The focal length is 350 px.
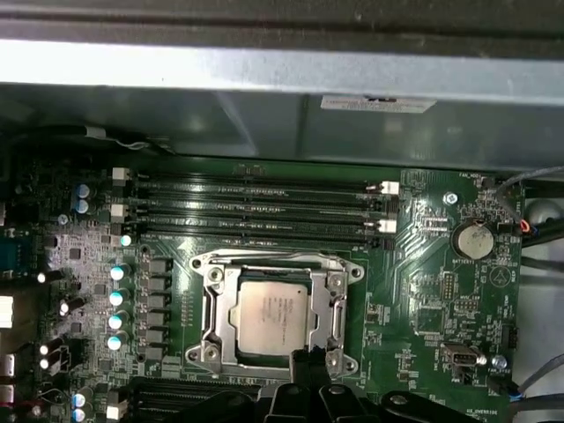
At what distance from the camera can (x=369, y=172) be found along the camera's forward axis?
20.2 cm

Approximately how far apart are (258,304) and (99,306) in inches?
3.88

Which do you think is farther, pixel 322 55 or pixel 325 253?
pixel 325 253

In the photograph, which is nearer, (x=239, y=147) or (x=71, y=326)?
(x=239, y=147)

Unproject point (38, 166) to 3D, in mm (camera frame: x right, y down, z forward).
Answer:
(-147, -30, 209)

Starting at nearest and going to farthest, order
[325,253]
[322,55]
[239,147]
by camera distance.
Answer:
[322,55] → [239,147] → [325,253]

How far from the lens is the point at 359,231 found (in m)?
0.202

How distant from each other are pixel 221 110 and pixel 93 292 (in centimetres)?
15.2

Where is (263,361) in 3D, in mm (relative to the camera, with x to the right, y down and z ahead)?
(-10, 86, 206)

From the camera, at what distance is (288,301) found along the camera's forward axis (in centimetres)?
19.9

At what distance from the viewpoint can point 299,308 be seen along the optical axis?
0.199 m

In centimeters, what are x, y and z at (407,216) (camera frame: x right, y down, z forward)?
(7.4, 0.0, 20.4)

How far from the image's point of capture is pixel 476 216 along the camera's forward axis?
0.667 feet

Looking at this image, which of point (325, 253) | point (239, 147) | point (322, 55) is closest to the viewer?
point (322, 55)

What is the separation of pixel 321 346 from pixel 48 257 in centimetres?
17.3

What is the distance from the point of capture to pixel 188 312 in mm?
209

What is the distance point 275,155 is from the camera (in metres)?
0.196

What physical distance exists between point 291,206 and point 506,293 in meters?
0.137

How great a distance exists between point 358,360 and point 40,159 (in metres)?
0.226

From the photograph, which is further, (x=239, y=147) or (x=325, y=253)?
(x=325, y=253)

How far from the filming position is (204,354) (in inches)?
8.10

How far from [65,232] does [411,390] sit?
0.230 metres

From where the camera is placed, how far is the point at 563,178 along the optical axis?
8.25 inches
